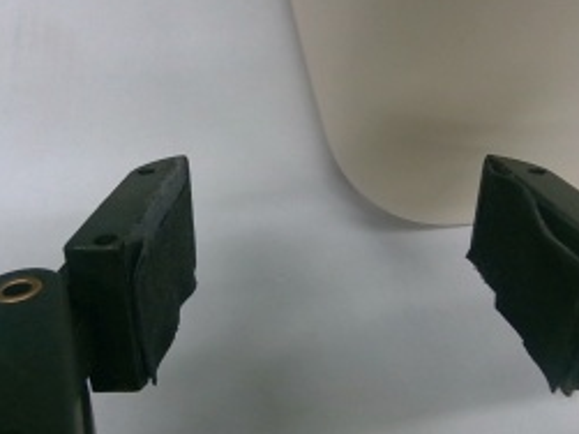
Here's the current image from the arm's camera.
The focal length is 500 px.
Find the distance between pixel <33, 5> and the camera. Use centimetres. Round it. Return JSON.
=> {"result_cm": 18}
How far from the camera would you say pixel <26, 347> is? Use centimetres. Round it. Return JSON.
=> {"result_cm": 6}
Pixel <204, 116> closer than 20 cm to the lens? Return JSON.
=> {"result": true}
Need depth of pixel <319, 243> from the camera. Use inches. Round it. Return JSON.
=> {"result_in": 6}
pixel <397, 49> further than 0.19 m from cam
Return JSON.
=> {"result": false}
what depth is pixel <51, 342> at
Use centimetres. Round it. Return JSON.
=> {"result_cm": 6}
